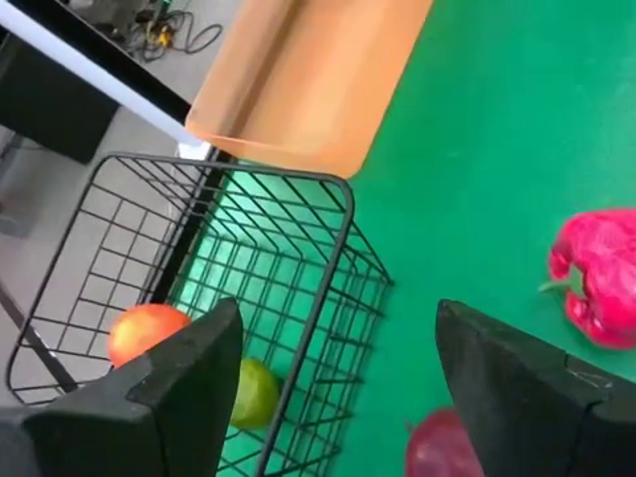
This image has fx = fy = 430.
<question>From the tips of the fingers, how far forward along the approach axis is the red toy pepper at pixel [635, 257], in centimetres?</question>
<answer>9.1 centimetres</answer>
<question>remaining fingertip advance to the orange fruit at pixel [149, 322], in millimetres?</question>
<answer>230 millimetres</answer>
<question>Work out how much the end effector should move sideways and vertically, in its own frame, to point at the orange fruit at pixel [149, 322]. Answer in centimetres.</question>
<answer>14.4 centimetres left; 13.8 centimetres down</answer>
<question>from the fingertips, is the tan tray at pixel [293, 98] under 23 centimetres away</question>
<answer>No</answer>
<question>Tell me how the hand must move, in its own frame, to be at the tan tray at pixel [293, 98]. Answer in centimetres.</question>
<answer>2.1 centimetres left; 4.4 centimetres up; 38.7 centimetres forward</answer>
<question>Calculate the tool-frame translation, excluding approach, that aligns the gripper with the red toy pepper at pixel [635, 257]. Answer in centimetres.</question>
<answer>14.8 centimetres right; 2.0 centimetres down</answer>
